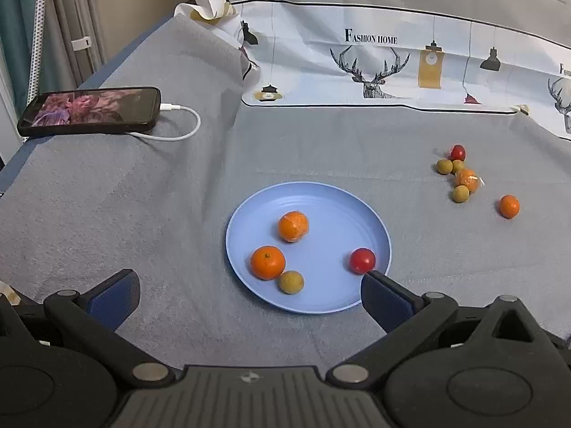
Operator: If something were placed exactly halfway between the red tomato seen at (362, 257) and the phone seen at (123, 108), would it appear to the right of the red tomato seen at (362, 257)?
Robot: no
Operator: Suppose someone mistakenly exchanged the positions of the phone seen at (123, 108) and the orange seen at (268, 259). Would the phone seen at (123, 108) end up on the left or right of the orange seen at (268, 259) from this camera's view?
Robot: right
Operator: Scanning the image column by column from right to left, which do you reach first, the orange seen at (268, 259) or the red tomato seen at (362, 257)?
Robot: the red tomato
